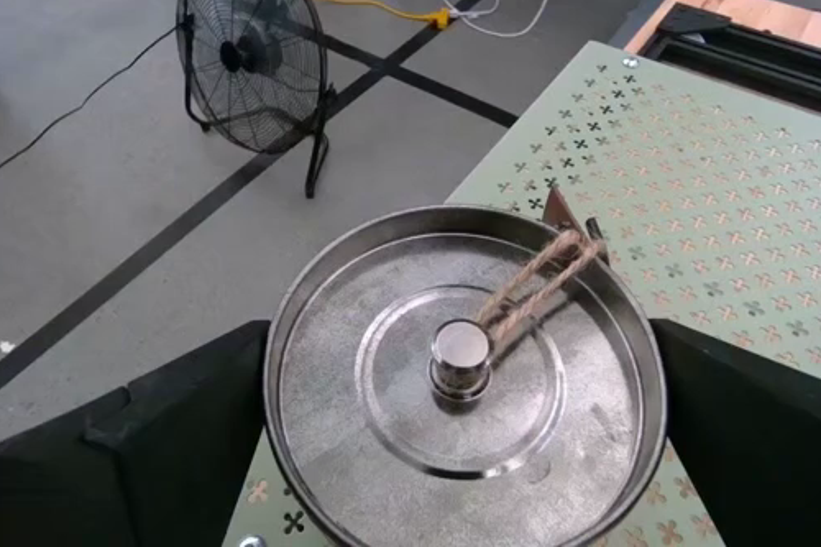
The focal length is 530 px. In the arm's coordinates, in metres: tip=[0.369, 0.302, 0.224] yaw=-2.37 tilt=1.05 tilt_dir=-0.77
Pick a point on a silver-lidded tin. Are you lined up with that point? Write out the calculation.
Silver-lidded tin: pixel (458, 365)
Where the gripper would land if it went straight down: (464, 349)
Error right in the picture ≈ -0.002 m
Error up in the picture ≈ -0.009 m
Picture right, in the arm's axes = (cos(yaw), sin(yaw)) = (cos(-2.37), sin(-2.37)) = (-0.717, -0.697)
Picture up, in the arm's axes = (-sin(yaw), cos(yaw)) = (0.697, -0.717)
Move = error right * picture right + error up * picture up = -0.002 * (-0.717, -0.697) + (-0.009) * (0.697, -0.717) = (-0.005, 0.008) m
Goal = tip + move = (0.369, 0.302) + (-0.005, 0.008) = (0.364, 0.310) m
Distance to move = sqrt((-0.005)^2 + 0.008^2) = 0.009 m
Lined up (within 0.02 m)? 0.009 < 0.02, so yes
